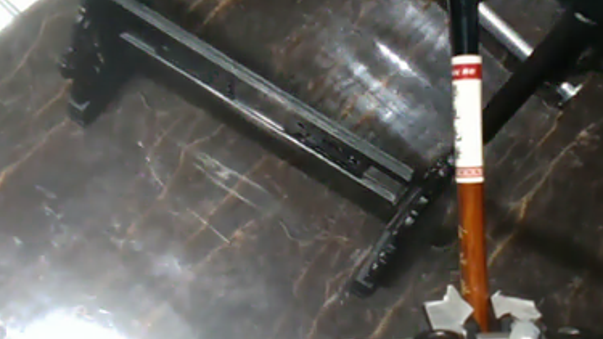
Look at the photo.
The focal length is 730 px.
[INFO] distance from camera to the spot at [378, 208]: 0.56 m
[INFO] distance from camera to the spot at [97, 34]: 0.49 m
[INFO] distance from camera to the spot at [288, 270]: 0.53 m
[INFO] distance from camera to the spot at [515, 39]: 0.60 m
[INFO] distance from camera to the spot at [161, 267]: 0.53 m
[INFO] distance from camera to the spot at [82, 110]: 0.54 m
